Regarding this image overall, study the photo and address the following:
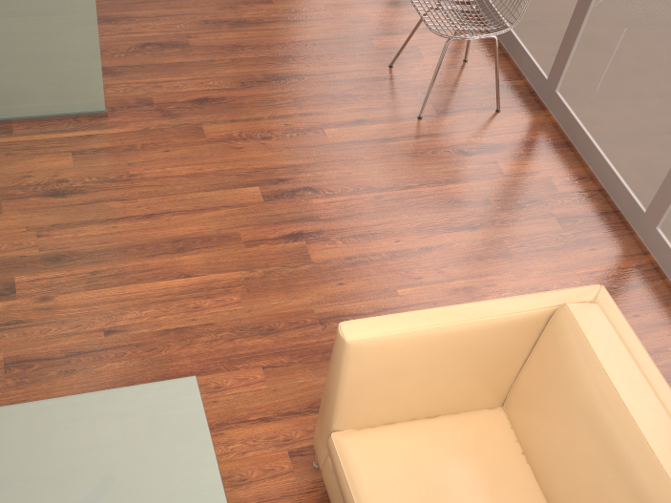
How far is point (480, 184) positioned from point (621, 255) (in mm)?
726

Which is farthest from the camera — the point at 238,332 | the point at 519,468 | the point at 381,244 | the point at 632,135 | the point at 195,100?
the point at 195,100

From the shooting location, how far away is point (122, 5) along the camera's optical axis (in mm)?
4794

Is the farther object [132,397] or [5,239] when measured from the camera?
[5,239]

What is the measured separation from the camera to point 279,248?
143 inches

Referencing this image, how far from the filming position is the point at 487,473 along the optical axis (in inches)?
98.9

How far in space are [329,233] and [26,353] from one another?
1393 mm

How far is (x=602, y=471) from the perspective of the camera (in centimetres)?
225

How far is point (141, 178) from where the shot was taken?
3836 millimetres

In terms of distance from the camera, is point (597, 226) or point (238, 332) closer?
point (238, 332)

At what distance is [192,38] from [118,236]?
1537mm

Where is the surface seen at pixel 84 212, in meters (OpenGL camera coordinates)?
(-1.08, 0.17, -3.63)

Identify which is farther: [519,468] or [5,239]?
[5,239]

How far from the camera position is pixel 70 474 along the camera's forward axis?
7.07 ft

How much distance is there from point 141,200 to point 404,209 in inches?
46.7

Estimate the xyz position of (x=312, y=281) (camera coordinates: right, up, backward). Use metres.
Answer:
(-0.10, -0.12, -3.54)

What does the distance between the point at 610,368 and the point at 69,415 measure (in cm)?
150

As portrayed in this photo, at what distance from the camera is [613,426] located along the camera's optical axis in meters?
2.24

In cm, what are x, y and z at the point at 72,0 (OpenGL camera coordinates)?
(-112, 105, -366)

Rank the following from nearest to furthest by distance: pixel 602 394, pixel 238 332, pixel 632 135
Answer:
pixel 602 394
pixel 238 332
pixel 632 135

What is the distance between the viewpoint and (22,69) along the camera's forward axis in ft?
12.5

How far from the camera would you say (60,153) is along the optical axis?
153 inches

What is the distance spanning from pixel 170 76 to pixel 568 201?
2073 millimetres
